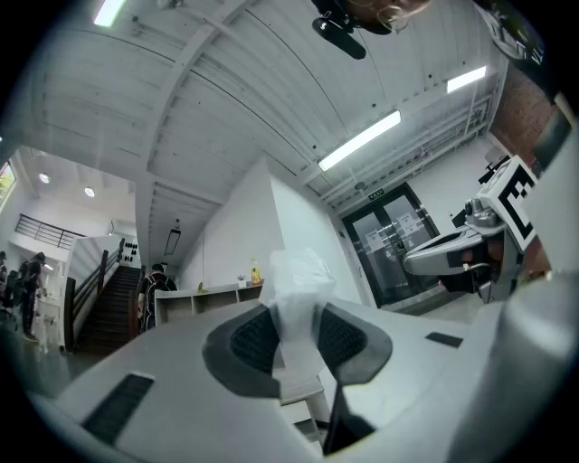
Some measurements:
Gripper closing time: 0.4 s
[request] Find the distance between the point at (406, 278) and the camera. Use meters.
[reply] 2.33 m
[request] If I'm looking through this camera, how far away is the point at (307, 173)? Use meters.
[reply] 2.03 m
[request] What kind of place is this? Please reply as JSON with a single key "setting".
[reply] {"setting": "indoor room with white walls and a high ceiling"}
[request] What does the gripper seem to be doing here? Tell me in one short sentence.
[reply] It seems to be holding a crumpled, whitish translucent item between its two fingers.
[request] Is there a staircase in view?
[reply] Yes, on the left.
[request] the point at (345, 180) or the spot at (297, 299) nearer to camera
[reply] The spot at (297, 299)
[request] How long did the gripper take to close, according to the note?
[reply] 0.4 s
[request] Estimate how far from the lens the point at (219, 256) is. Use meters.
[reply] 1.80 m
